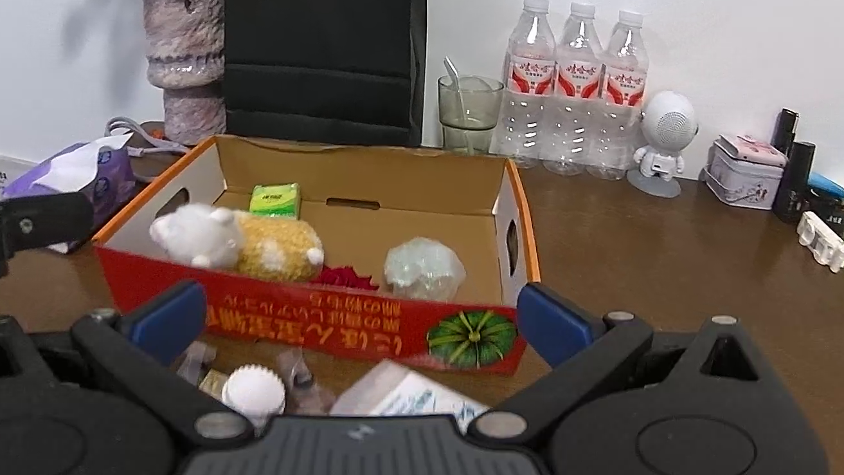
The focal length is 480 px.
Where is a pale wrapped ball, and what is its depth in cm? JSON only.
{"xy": [423, 266], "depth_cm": 34.2}
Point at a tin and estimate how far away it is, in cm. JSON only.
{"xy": [744, 167], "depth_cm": 49.4}
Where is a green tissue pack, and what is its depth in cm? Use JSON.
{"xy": [277, 198], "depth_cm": 49.6}
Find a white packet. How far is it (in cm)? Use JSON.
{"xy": [407, 394], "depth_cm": 24.6}
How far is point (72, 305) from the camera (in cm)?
35.8
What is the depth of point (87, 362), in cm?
7.3
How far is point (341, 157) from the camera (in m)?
0.50
